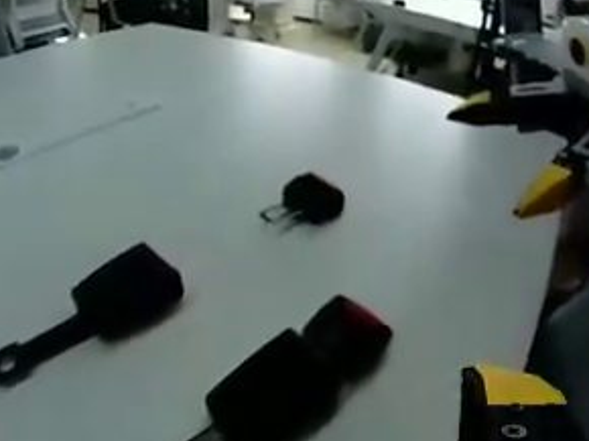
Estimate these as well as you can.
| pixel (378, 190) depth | 46.1 centimeters. |
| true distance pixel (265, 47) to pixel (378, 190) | 58.2 centimeters. |
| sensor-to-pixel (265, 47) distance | 90.1 centimeters. |
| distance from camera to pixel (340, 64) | 83.8 centimeters. |
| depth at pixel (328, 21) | 423.5 centimeters. |
